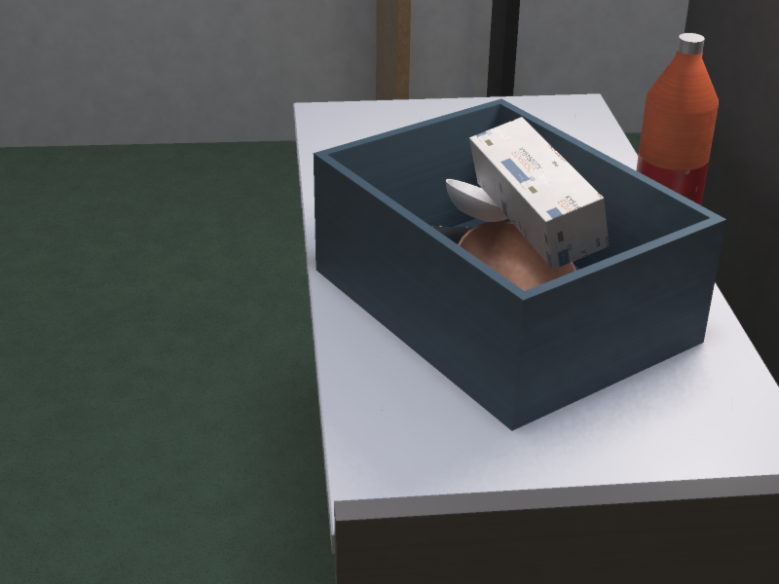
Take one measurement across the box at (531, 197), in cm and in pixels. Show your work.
Real span ≈ 10.0 cm
Opposite edges: (508, 218), (570, 165)
Span in pixels = sqrt((570 - 508)^2 + (218 - 165)^2) = 82 px
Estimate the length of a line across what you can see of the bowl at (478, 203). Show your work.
Real span ≈ 8.4 cm
Opposite edges: (446, 187), (507, 218)
Span in pixels = sqrt((507 - 446)^2 + (218 - 187)^2) = 68 px
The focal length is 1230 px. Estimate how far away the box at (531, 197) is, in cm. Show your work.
Depth = focal length * real span / span in pixels = 1230 * 10.0 / 82 = 150.0 cm
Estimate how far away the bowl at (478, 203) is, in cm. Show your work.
Depth = focal length * real span / span in pixels = 1230 * 8.4 / 68 = 151.9 cm
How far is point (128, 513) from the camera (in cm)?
241.8
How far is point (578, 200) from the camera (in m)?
1.372
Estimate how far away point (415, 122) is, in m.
1.994
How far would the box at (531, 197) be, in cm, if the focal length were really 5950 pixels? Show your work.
Depth = focal length * real span / span in pixels = 5950 * 10.0 / 82 = 725.6 cm
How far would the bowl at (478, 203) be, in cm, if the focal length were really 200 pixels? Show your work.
Depth = focal length * real span / span in pixels = 200 * 8.4 / 68 = 24.7 cm
